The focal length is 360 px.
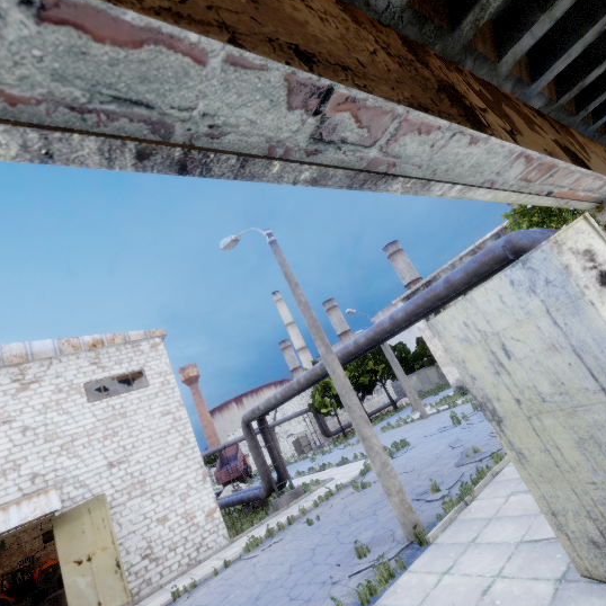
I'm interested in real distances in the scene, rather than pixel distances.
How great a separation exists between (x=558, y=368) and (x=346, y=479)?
17.2 m

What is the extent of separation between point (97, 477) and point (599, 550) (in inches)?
679

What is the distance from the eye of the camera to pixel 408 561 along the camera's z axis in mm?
7557

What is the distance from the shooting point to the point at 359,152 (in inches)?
47.1

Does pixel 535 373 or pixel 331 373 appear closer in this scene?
pixel 535 373

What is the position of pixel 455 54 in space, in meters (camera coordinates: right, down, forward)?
(0.76, -1.25, 1.87)

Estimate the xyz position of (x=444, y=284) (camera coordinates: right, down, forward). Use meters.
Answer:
(3.93, -0.51, 10.32)

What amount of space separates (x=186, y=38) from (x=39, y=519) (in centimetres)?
1880

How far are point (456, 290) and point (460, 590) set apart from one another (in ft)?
22.4

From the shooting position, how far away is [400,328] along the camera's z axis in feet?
42.2

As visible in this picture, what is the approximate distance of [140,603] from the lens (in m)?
13.5

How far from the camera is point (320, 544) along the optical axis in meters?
11.0

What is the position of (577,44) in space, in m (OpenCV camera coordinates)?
(1.63, -1.54, 2.26)

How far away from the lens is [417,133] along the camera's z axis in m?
1.25

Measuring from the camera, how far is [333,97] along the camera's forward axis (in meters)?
0.94

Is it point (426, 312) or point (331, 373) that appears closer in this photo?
point (331, 373)

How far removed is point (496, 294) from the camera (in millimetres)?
4726

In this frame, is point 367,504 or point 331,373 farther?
point 367,504

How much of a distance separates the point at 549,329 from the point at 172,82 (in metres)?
4.73

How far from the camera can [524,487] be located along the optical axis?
853cm

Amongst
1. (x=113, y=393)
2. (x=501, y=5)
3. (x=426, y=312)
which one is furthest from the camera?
(x=113, y=393)

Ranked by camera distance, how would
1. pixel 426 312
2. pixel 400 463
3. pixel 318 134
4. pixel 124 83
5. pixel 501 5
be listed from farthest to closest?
pixel 400 463 > pixel 426 312 > pixel 501 5 > pixel 318 134 > pixel 124 83

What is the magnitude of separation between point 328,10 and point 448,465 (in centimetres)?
1465
